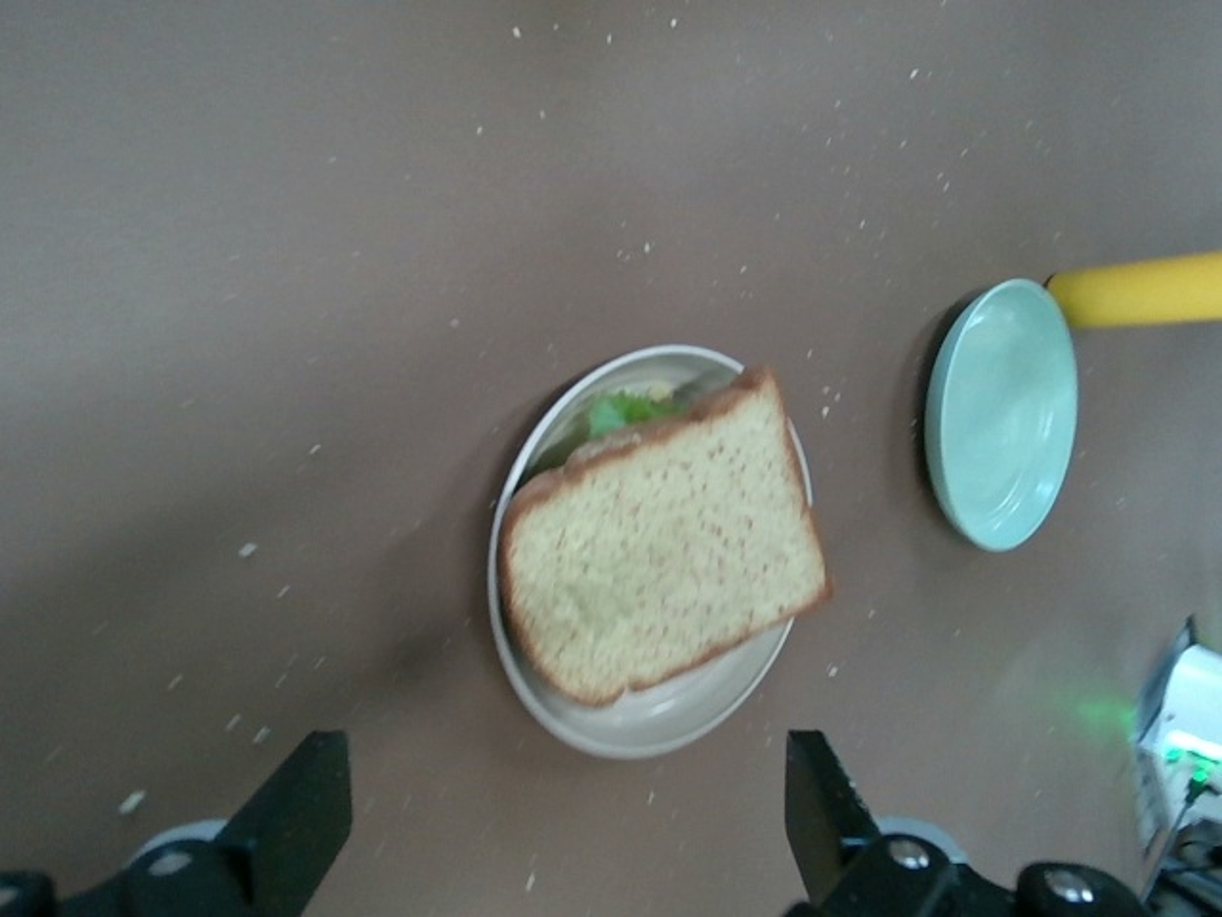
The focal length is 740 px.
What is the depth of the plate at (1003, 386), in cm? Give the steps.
Real size ≈ 19.3 cm
Opposite edges: (1001, 285), (1001, 549)
Apparent size = 549 − 285 = 264 px
Distance from the camera = focal length × real size ÷ apparent size = 740 × 19.3 ÷ 264 = 54.1 cm
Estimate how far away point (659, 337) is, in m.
0.374
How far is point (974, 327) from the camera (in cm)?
52.0
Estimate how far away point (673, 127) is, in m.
0.367
